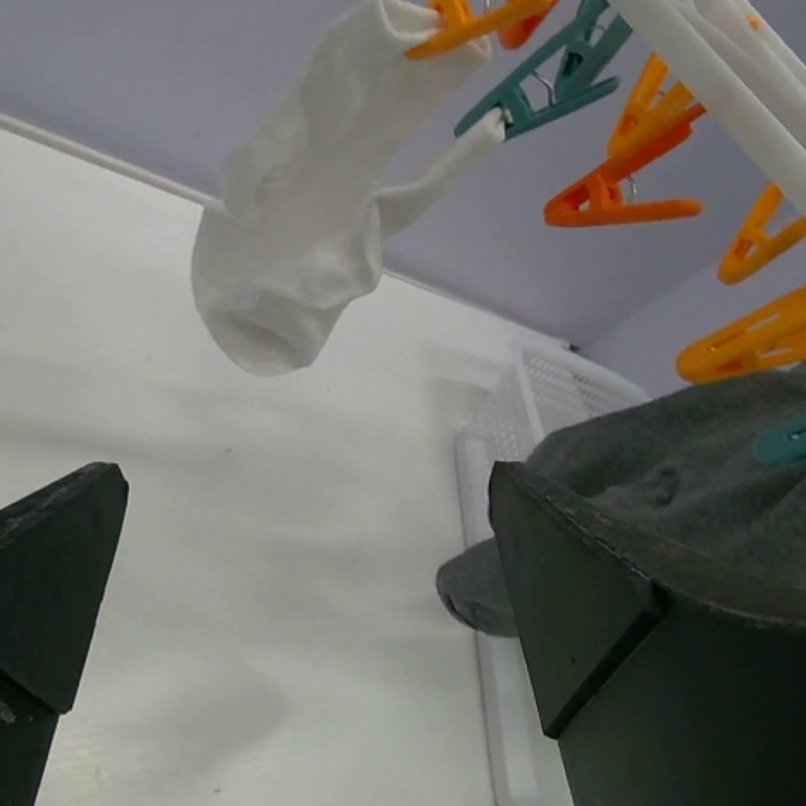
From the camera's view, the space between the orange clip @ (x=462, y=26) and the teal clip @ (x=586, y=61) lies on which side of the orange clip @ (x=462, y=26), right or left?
Right

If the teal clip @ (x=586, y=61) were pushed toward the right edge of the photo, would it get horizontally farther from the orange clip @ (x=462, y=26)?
Yes

